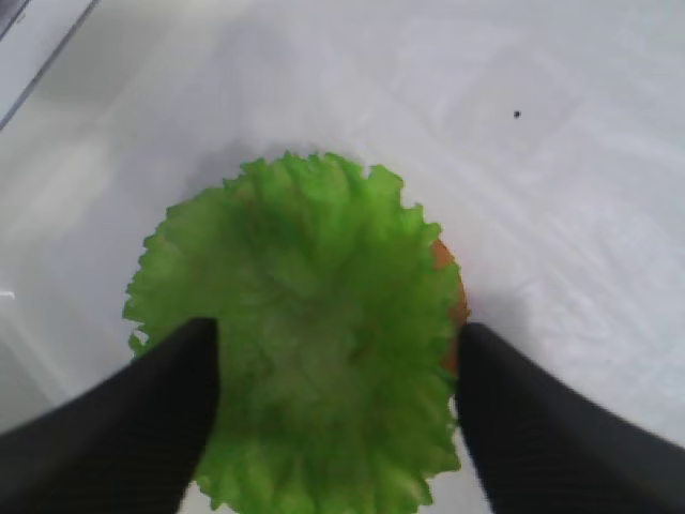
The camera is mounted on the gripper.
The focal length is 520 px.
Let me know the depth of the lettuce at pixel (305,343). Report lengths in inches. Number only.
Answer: 5.4
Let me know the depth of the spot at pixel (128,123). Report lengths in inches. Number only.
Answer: 7.7
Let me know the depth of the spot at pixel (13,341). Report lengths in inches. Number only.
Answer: 8.2
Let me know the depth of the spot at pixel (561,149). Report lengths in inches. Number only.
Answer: 6.3
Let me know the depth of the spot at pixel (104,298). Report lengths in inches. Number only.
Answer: 7.8
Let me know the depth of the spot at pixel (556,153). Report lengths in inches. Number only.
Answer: 6.3
